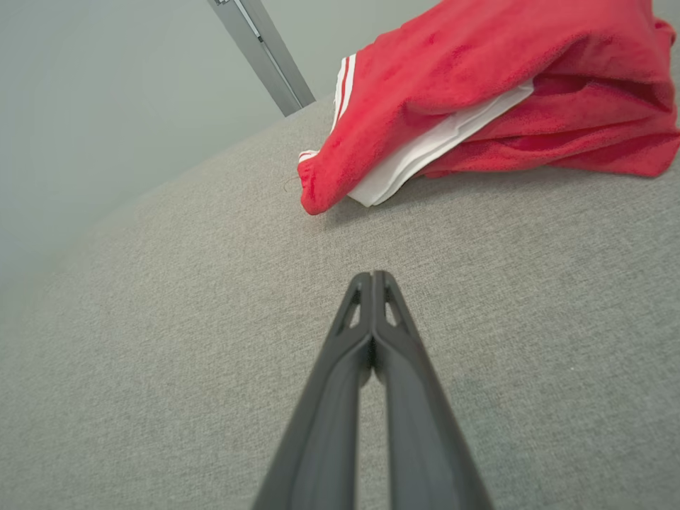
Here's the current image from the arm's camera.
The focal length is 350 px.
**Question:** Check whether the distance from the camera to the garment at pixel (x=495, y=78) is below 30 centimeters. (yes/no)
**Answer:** Yes.

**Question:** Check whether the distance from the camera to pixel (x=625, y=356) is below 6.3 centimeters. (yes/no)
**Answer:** No.

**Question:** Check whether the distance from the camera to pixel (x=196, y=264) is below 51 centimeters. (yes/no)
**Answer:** Yes.

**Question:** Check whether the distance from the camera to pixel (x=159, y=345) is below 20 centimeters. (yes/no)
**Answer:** No.

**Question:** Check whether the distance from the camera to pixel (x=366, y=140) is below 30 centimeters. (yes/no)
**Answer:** Yes.

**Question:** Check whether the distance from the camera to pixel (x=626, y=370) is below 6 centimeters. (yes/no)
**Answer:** No.

